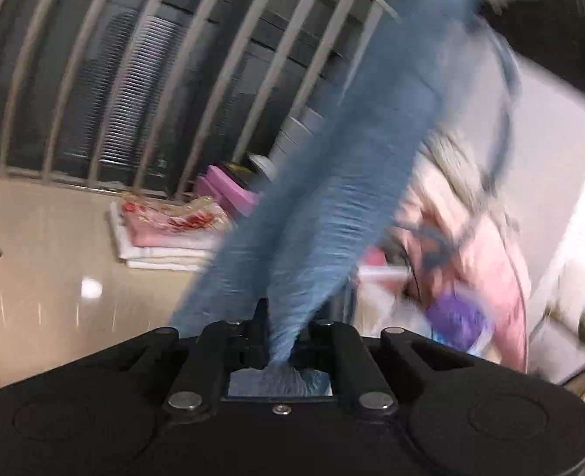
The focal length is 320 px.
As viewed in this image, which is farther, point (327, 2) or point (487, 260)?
point (327, 2)

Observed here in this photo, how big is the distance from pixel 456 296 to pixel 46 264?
73.8cm

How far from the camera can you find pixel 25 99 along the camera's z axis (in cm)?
51.1

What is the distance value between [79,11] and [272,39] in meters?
0.557

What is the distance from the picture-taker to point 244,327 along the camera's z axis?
0.345 feet

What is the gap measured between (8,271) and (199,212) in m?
0.435

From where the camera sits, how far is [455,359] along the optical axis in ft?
0.238

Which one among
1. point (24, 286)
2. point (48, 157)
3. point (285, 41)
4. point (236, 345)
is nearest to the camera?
point (236, 345)

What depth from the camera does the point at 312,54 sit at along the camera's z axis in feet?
2.928

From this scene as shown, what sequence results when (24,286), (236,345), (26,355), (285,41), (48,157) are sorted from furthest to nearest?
(285,41) > (48,157) > (24,286) > (26,355) > (236,345)

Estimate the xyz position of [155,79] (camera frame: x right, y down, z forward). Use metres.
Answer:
(-0.352, -0.407, 0.711)

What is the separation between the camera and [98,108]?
0.646 meters

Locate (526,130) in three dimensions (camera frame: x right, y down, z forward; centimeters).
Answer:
(77.4, -34.2, 81.5)

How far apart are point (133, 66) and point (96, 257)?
19.60 inches

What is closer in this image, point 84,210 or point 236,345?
point 236,345

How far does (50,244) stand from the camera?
45.4 centimetres

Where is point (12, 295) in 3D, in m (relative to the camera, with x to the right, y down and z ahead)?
(-0.382, 0.084, 0.315)

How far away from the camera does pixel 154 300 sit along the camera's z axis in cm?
47.2

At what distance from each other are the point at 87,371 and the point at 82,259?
0.511 meters

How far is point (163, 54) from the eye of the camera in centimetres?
68.8

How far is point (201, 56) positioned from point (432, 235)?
0.739 m

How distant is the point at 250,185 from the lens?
78.3cm
